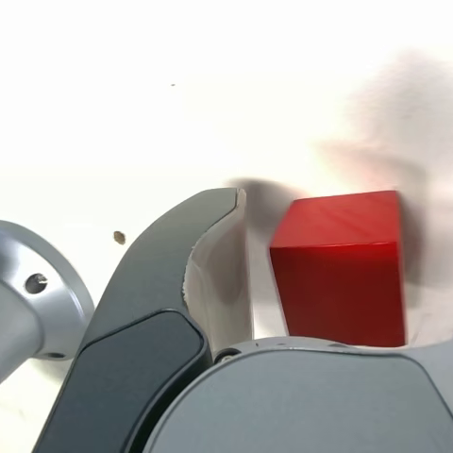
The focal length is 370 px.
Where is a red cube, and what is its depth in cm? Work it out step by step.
Pixel: (344, 270)
Opposite edges: (275, 273), (401, 268)
Apparent span = sqrt((401 - 275)^2 + (273 - 268)^2) = 126 px
True span ≈ 3.9 cm
Distance = focal length * true span / apparent span = 370 * 3.9 / 126 = 11.5 cm
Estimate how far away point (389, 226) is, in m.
0.116
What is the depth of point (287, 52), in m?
0.130
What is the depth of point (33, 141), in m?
0.188
